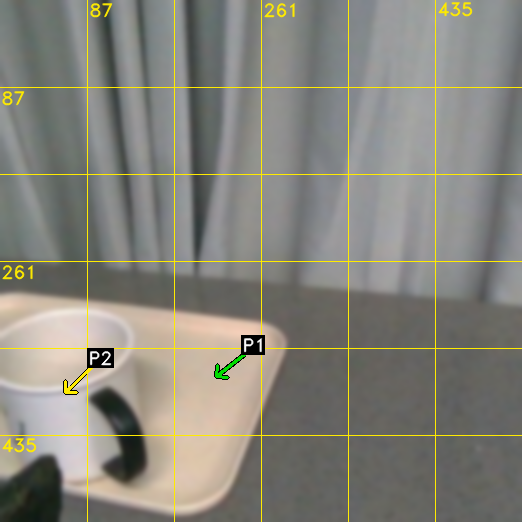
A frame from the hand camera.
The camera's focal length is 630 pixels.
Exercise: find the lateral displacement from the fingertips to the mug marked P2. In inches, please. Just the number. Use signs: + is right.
-5.2

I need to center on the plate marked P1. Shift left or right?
left

